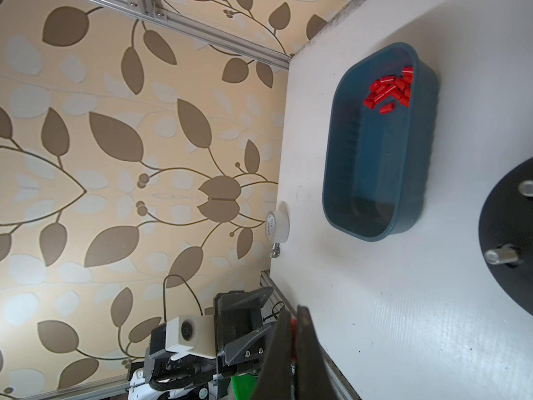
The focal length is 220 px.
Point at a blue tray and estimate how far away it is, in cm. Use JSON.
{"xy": [379, 147], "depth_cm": 38.0}
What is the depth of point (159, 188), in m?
0.697
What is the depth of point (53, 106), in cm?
57.3
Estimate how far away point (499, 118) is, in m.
0.238
